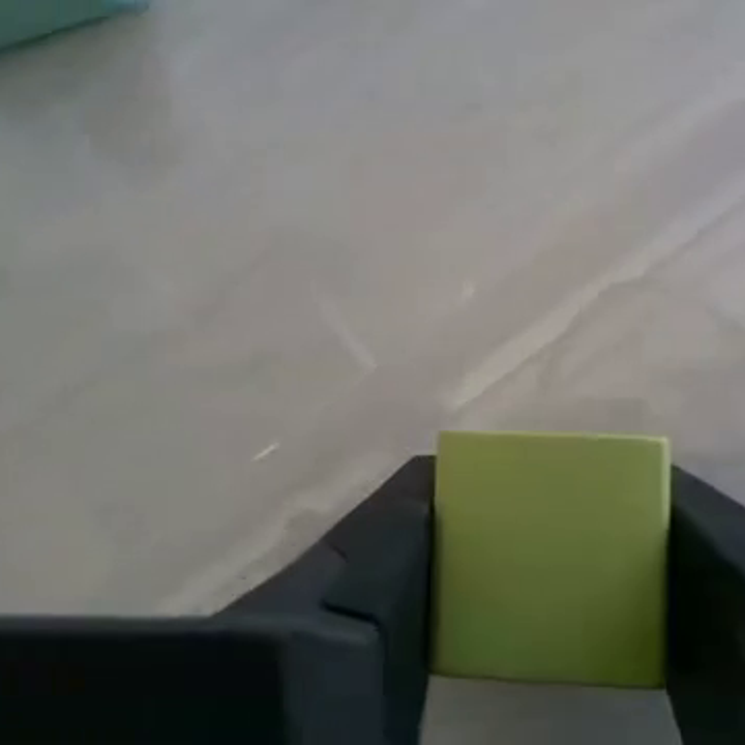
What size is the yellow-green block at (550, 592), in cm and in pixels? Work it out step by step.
Physical span ~ 3.0 cm
Edges: (548, 682), (554, 436)
Apparent span = sqrt((554 - 548)**2 + (682 - 436)**2) = 246 px
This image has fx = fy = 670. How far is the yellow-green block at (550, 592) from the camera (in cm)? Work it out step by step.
Distance = focal length * physical span / apparent span = 670 * 3.0 / 246 = 8.2 cm
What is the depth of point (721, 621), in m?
0.071
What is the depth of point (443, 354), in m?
0.120
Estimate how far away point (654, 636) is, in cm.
8.2
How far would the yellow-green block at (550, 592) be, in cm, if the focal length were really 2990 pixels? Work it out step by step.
Distance = focal length * physical span / apparent span = 2990 * 3.0 / 246 = 36.5 cm
